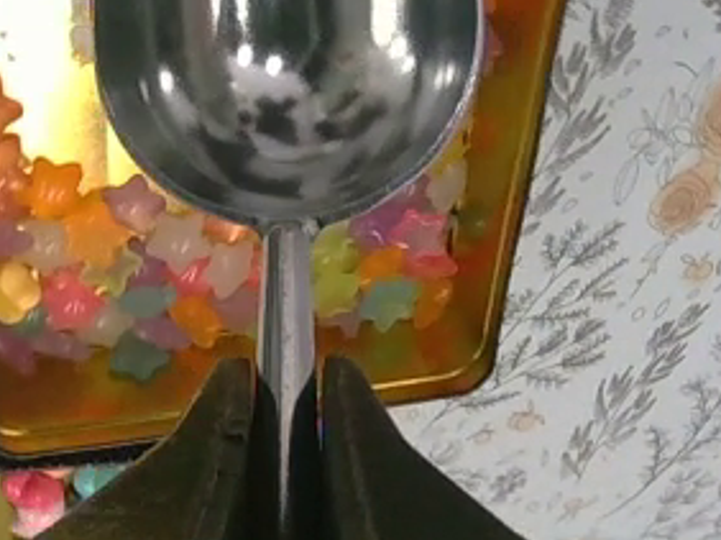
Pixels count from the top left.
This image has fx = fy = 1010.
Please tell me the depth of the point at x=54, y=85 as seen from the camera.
Approximately 29.3 cm.

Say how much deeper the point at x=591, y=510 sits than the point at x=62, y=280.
Around 18.8 cm deeper.

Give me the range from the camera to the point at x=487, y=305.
That's 34.6 cm.

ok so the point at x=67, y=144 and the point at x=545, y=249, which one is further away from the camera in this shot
I think the point at x=545, y=249.

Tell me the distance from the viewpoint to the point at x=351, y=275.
About 35.6 cm from the camera.

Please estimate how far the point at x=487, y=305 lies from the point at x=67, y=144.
Around 14.8 cm.

